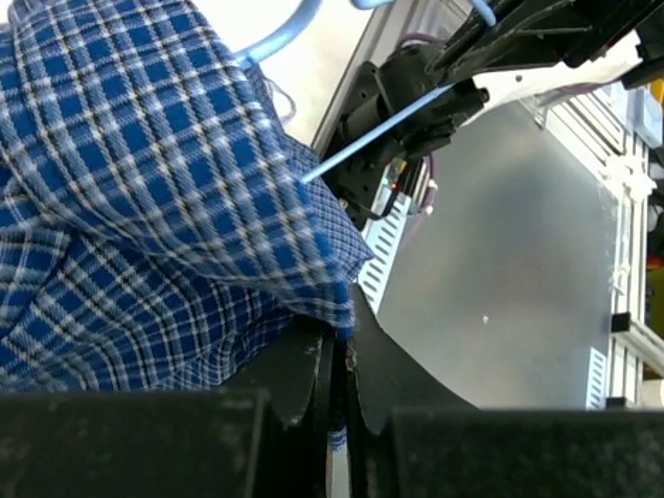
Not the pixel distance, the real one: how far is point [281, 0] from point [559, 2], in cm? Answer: 41.4
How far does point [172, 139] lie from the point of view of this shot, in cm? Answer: 11.2
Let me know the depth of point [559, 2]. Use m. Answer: 0.212
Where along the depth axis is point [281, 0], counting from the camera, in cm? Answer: 56.6
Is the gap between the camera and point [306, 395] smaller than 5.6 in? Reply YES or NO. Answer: YES.
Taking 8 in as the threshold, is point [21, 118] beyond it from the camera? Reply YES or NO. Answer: NO.
